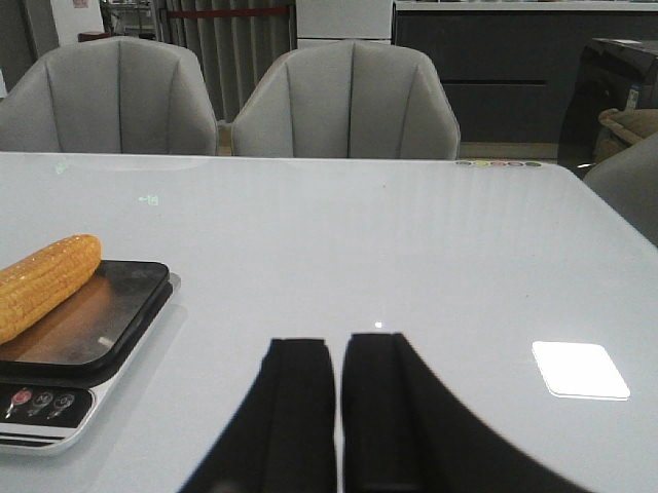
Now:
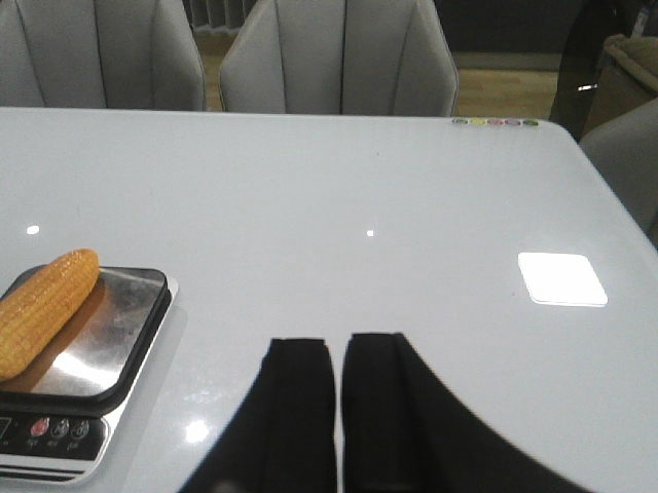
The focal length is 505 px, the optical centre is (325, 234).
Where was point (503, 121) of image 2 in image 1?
[506, 163]
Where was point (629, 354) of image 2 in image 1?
[655, 351]
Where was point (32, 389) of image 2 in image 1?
[17, 359]
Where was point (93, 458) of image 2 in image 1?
[75, 426]
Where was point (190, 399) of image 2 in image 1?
[185, 383]
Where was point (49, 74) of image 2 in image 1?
[70, 131]
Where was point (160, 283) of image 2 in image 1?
[162, 274]
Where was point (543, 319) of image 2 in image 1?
[559, 320]
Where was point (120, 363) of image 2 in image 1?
[114, 336]
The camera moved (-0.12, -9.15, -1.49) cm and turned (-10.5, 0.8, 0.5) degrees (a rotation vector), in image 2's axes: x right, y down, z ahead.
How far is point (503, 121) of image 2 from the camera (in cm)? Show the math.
Same point in image 1: (506, 163)
Lens distortion: small
Corrected for the turn = (506, 163) rotated by (10.5, -0.8, -0.5) degrees = (505, 64)
Parallax in y = 64 − 121 = -57 px
Pixels from centre = 64 − 234 = -170 px
Depth = (focal length × move down − pixels from centre × move ahead) / parallax = (505 × (-9.15) − (-170) × (-1.49)) / (-57) = (-4620.75 − 253.3) / (-57) = -4874.05 / (-57) = 85.5 cm
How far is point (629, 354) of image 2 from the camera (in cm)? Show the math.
Same point in image 1: (655, 351)
Lens distortion: small
Corrected for the turn = (655, 351) rotated by (10.5, -0.8, -0.5) degrees = (638, 253)
Parallax in y = 253 − 354 = -101 px
Pixels from centre = 253 − 234 = 19 px
Depth = (focal length × move down − pixels from centre × move ahead) / parallax = (505 × (-9.15) − 19 × (-1.49)) / (-101) = (-4620.75 − (-28.31)) / (-101) = -4592.44 / (-101) = 45.5 cm
